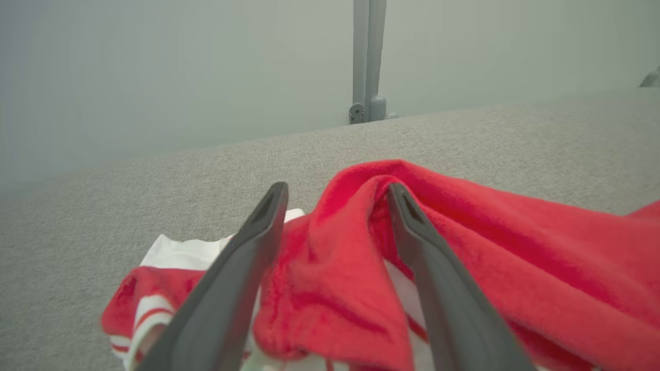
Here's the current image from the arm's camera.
> Would you say the surface at x=422, y=195 is behind the surface at x=557, y=85, depth-wise, from the camera's view?
A. No B. Yes
A
> Which one is closer to the lens, the surface at x=270, y=238 or the surface at x=436, y=21, in this image?
A. the surface at x=436, y=21 B. the surface at x=270, y=238
B
> How much distance lies between the surface at x=422, y=195 and the surface at x=192, y=245, point to point?
A. 14.2cm B. 21.9cm C. 33.7cm
A
> Is the surface at x=213, y=140 out past 100cm from the camera?
A. No B. Yes
A
> Between the surface at x=557, y=85 and the surface at x=213, y=140, what's the distance?
A. 93.7cm B. 61.4cm
A
